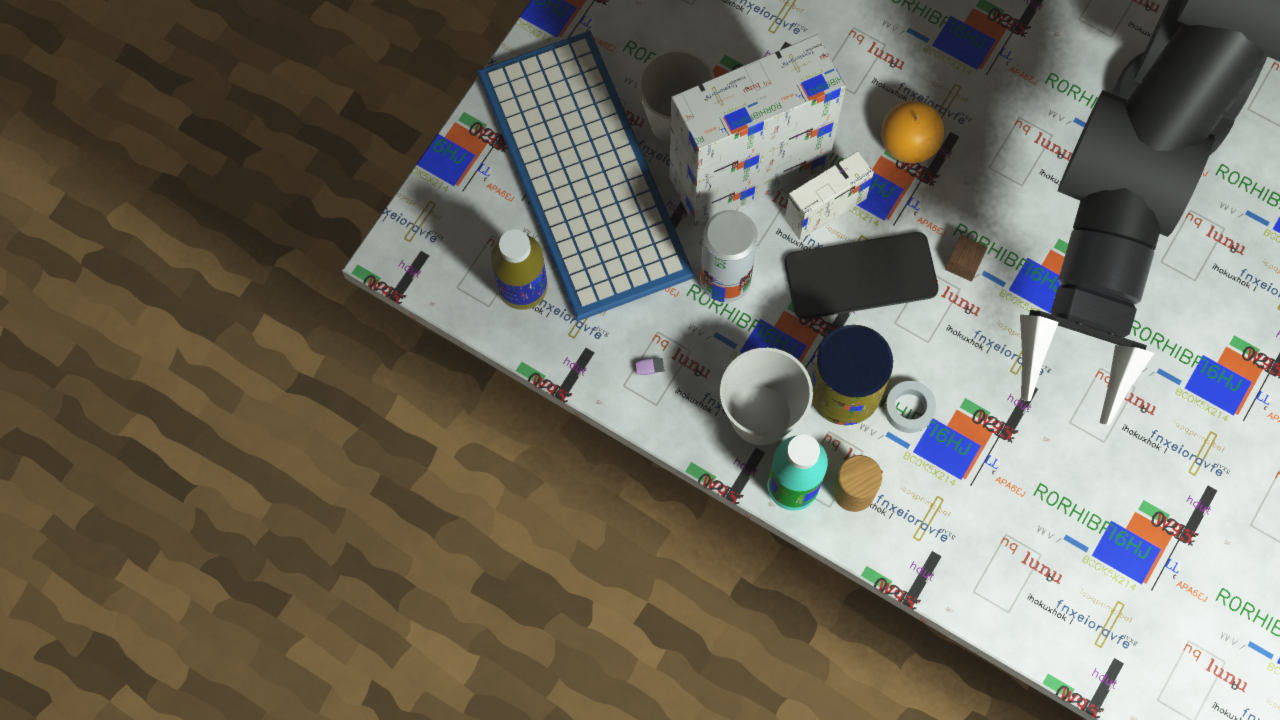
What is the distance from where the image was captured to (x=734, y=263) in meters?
1.89

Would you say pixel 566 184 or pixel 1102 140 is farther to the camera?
pixel 566 184

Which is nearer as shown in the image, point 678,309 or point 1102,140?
point 1102,140

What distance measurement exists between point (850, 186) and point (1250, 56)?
0.45m

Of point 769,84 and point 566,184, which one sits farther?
point 566,184

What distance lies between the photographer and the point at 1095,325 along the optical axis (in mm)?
1711

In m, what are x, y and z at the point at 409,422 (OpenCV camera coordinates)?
(-0.344, 0.093, 2.880)

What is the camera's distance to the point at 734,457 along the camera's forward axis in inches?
76.91

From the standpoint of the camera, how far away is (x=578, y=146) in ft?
6.68

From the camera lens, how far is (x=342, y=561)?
9.247 ft

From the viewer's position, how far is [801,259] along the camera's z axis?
6.586 ft

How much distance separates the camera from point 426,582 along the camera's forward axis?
2.81 metres

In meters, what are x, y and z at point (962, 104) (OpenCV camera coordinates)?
(0.345, -0.273, 2.067)

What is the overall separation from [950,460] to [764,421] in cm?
19.2

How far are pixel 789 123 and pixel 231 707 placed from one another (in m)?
1.35

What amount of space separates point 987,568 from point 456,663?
107.4cm

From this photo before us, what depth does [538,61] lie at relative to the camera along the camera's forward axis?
2.07m
